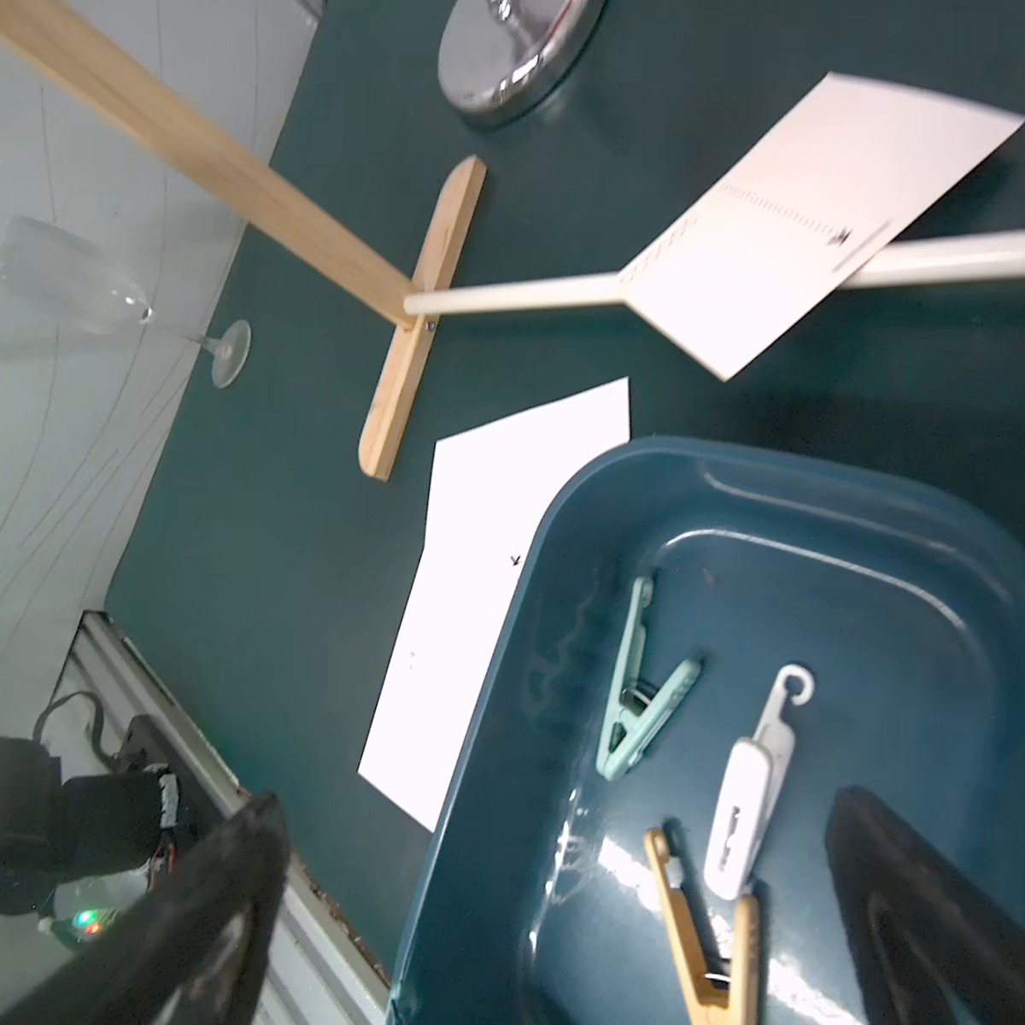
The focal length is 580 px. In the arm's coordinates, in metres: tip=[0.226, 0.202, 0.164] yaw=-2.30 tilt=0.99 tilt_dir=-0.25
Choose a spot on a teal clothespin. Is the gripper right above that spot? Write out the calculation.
Teal clothespin: pixel (638, 713)
Where the gripper would land: (785, 784)
Error right in the image ≈ -0.054 m
Error up in the image ≈ 0.023 m
Image right, in the arm's axes = (cos(yaw), sin(yaw)) = (cos(-2.30), sin(-2.30)) = (-0.666, -0.746)
Image up, in the arm's axes = (-sin(yaw), cos(yaw)) = (0.746, -0.666)
Move = error right · image right + error up · image up = -0.054 · (-0.666, -0.746) + 0.023 · (0.746, -0.666) = (0.053, 0.025) m
Goal = tip + move = (0.226, 0.202) + (0.053, 0.025) = (0.279, 0.227) m
Length of the move = √(0.053² + 0.025²) = 0.059 m
Lined up (within 0.02 m)? 0.059 ≥ 0.02, so no
